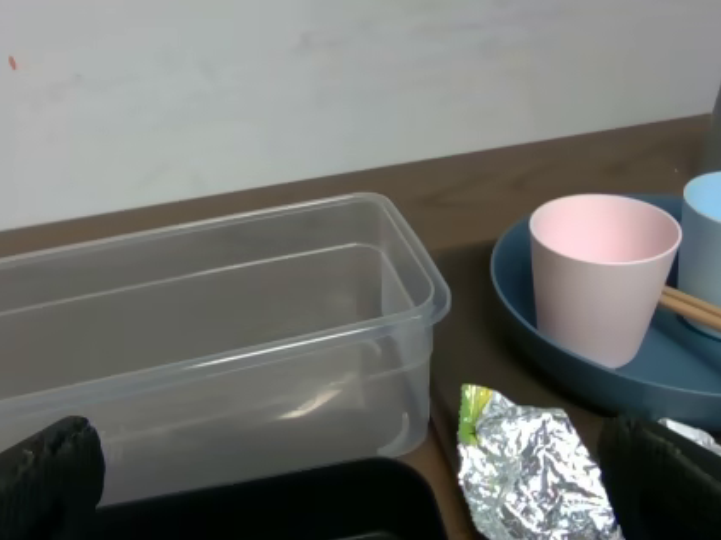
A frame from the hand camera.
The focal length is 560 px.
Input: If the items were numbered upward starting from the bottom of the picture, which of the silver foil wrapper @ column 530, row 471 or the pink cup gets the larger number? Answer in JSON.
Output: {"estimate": "the pink cup"}
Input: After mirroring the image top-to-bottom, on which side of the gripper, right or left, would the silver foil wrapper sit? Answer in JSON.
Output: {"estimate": "right"}
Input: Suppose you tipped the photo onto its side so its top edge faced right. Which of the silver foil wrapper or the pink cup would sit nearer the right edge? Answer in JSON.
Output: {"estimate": "the pink cup"}
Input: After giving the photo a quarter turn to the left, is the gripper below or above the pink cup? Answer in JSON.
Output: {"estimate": "below"}
